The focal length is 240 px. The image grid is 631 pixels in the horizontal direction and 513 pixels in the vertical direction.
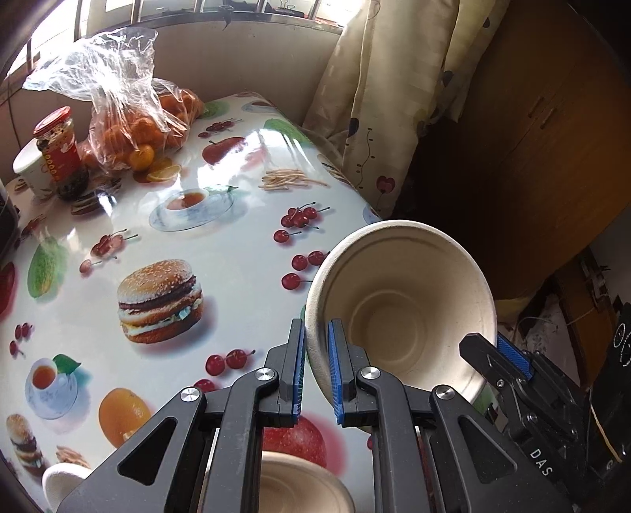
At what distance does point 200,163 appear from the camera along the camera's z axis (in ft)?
1.008

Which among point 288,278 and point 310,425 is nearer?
point 310,425

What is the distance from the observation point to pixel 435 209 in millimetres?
828

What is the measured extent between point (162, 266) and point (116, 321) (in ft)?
0.258

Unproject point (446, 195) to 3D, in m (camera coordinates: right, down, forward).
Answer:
(0.489, -0.259, 0.775)

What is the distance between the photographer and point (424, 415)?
64 mm

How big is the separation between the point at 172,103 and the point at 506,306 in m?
1.111

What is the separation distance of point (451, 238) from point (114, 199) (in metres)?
0.382

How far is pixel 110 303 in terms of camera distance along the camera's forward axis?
181 millimetres

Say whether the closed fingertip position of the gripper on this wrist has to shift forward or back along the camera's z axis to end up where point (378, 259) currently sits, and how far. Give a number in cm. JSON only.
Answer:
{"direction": "forward", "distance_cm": 2.5}

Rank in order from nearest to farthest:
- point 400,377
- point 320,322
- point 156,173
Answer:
point 320,322, point 400,377, point 156,173

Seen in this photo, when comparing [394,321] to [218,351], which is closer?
[394,321]

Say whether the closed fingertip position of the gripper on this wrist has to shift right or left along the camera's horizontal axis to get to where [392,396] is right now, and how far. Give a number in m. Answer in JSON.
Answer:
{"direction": "right", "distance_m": 0.026}

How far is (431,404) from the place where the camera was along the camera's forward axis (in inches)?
2.56

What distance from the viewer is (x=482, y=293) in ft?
0.452

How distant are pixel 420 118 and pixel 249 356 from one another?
49.4cm

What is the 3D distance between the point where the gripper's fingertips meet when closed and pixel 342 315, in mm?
30

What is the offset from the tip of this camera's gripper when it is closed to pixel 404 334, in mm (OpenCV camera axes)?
(68, 17, 39)

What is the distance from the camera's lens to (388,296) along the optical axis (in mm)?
173

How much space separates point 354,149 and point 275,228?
289 mm

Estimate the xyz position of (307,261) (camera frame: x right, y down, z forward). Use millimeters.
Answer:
(-7, -4, 269)

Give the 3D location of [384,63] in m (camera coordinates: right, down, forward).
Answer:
(0.129, -0.370, 0.316)

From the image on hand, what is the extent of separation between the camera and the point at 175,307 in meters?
0.204

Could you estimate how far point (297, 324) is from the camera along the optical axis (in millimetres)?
115

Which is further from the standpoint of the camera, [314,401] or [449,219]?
[449,219]

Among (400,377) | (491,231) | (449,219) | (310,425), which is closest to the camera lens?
(400,377)
